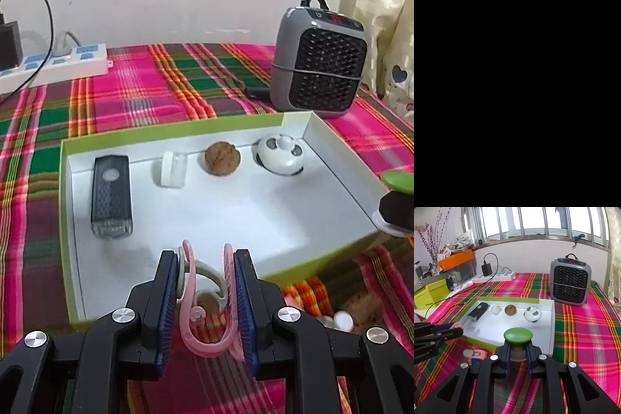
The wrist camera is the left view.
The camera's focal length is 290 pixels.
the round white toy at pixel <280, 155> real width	0.047 metres
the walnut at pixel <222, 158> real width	0.032 metres
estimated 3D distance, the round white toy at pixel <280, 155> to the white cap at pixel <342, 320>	0.154 metres
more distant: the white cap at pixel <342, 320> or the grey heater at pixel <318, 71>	the grey heater
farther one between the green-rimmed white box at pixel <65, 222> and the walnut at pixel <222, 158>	the walnut
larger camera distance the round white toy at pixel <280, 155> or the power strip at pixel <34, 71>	the power strip
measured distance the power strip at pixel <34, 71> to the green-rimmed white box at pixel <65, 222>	0.285 metres
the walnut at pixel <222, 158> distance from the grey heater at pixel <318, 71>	0.166 metres
